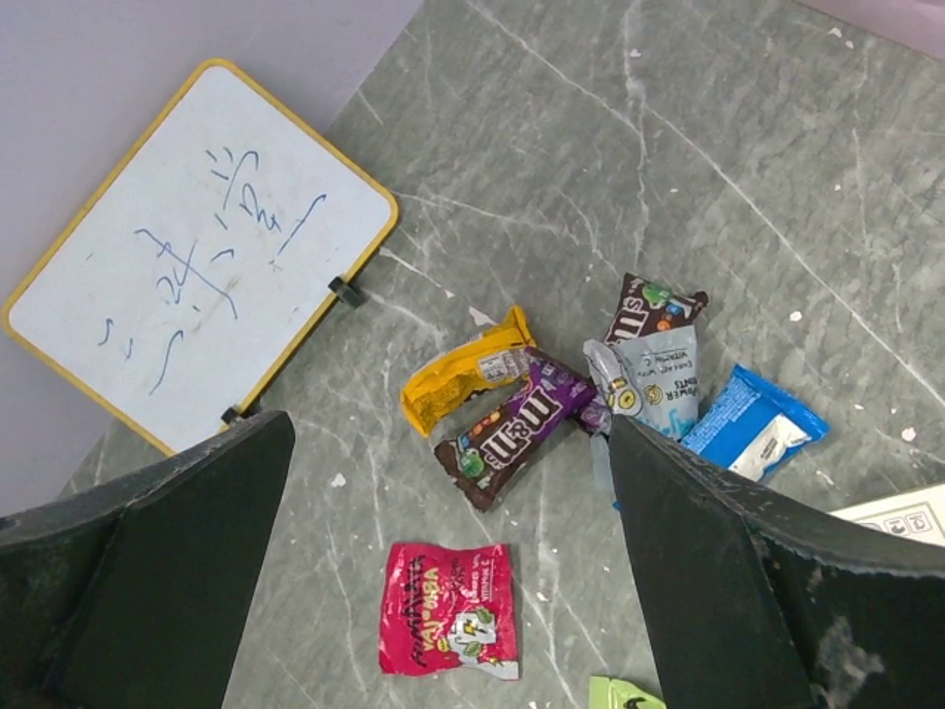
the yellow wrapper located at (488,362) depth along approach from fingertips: 7.3 inches
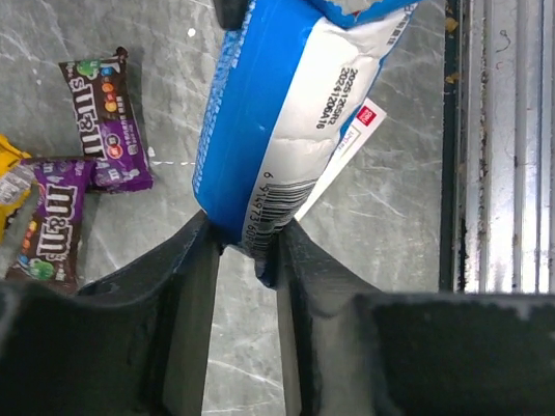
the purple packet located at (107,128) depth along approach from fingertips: 6.3 inches
